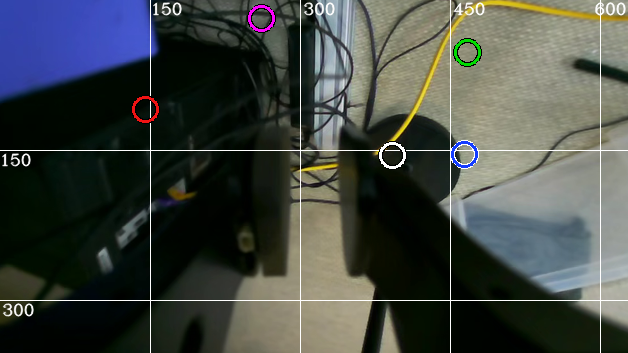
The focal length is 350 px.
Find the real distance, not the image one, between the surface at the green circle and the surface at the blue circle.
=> 0.190 m
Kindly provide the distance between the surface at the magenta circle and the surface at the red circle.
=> 0.301 m
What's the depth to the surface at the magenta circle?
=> 0.642 m
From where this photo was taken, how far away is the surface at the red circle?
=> 0.459 m
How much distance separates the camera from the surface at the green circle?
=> 0.576 m
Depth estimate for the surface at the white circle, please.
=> 0.703 m
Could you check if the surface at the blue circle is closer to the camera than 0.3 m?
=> no
